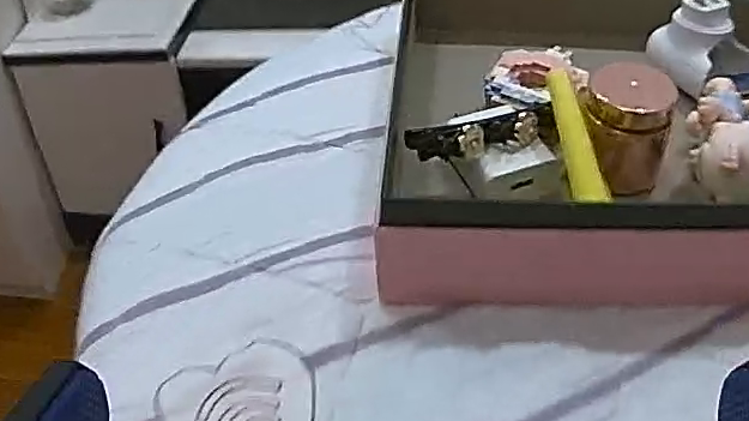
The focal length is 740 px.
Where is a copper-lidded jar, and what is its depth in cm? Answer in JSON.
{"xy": [627, 96], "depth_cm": 34.2}
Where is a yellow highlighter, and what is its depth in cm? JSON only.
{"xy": [574, 139], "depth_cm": 33.4}
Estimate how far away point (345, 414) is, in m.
0.272
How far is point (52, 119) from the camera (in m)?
1.147
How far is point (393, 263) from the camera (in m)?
0.303
